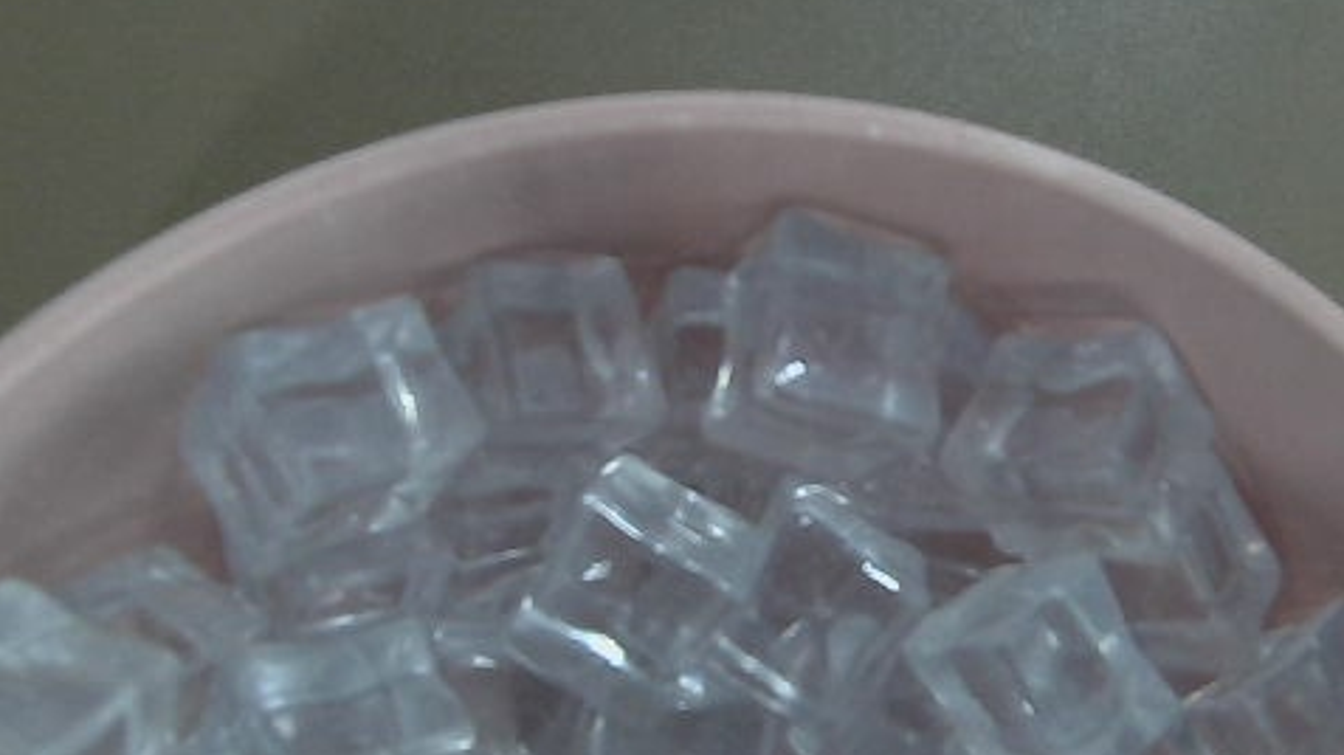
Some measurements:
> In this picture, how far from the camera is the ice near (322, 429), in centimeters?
around 14.0 cm
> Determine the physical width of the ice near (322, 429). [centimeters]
around 2.8 cm
